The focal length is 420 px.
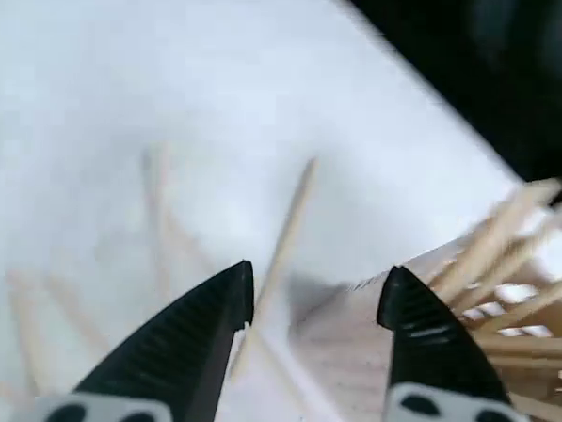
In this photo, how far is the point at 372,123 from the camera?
38.7 cm

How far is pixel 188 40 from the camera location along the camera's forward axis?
0.372 m

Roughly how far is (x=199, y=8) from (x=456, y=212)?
29.4 centimetres

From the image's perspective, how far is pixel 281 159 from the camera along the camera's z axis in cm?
34.8

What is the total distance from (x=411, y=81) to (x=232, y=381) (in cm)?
32.3

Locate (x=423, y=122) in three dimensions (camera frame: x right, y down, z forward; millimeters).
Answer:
(135, -84, 403)

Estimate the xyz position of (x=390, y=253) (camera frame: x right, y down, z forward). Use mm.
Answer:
(88, 34, 340)

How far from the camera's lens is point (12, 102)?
310 millimetres

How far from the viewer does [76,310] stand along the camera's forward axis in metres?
0.268

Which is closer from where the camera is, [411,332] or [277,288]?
[411,332]

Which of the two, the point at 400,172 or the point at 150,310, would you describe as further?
the point at 400,172

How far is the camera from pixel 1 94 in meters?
0.310

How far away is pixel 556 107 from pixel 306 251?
0.431 meters

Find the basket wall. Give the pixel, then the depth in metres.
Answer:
(352, 319), 0.215 metres

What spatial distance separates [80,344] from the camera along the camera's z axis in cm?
26.2

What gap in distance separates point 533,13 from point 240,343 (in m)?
0.474

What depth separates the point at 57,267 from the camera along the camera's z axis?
0.274 meters
